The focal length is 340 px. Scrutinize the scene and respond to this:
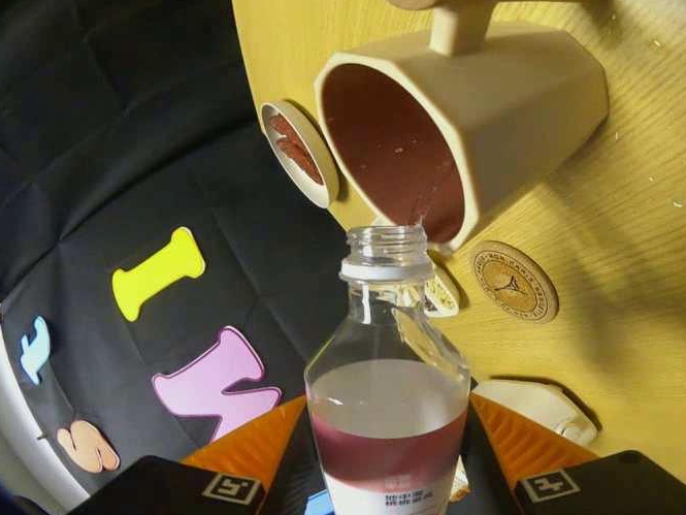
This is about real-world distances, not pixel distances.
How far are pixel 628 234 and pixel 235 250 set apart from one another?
29.37 inches

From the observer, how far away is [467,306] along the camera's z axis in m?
0.395

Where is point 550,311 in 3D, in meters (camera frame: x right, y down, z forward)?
(0.179, 0.054, 0.252)

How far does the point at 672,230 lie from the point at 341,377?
187 mm

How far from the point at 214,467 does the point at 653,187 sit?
23.6 centimetres

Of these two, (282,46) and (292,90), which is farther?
(292,90)

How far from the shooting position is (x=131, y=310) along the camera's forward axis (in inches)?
29.30

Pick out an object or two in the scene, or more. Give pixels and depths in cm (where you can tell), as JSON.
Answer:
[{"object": "clear glass bottle", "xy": [388, 393]}, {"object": "small round dish", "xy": [298, 152]}, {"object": "cream faceted cup", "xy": [467, 120]}, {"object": "round wooden coaster", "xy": [514, 281], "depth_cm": 27.1}, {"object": "white bottle cap", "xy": [540, 406], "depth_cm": 27.8}]

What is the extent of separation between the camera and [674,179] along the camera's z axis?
10.0cm

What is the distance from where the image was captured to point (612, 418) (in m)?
0.246

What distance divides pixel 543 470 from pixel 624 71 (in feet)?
0.612

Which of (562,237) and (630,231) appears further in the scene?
(562,237)

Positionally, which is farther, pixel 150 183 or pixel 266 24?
pixel 150 183

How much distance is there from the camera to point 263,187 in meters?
0.823

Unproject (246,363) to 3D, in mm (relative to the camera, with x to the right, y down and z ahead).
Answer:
(-211, 253, 664)

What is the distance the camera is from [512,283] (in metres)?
0.275

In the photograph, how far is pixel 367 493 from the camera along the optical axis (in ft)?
0.319

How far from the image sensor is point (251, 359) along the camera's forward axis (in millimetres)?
666
